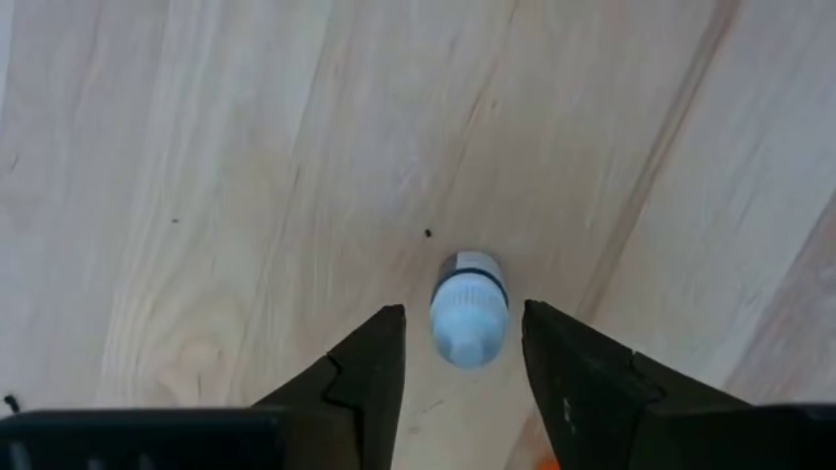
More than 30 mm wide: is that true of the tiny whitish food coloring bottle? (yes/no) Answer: No
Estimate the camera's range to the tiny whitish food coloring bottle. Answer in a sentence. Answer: Judging by eye, the tiny whitish food coloring bottle is 99 mm from the camera.
